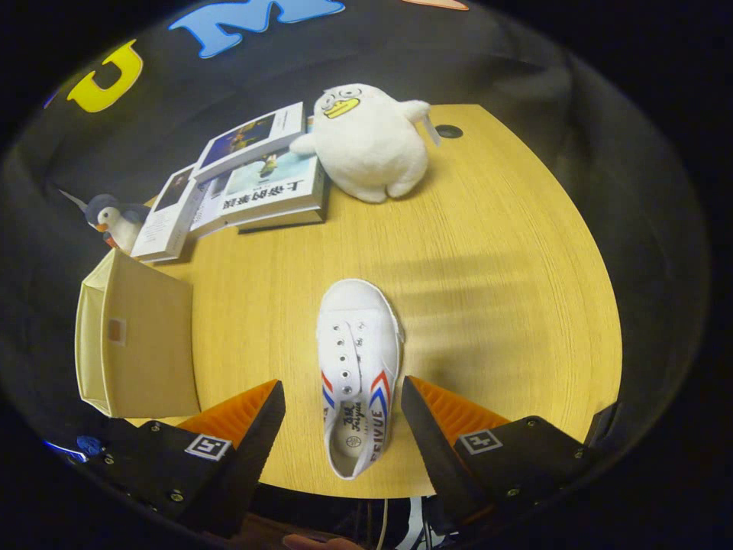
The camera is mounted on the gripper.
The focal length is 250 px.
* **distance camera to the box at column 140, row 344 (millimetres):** 220
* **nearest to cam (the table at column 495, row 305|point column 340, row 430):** point column 340, row 430
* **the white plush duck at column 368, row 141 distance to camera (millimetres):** 242
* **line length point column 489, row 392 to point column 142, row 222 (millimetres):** 735
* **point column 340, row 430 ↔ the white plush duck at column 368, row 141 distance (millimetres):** 342
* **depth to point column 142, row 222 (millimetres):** 399
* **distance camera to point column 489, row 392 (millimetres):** 215
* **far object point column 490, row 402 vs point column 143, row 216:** point column 143, row 216
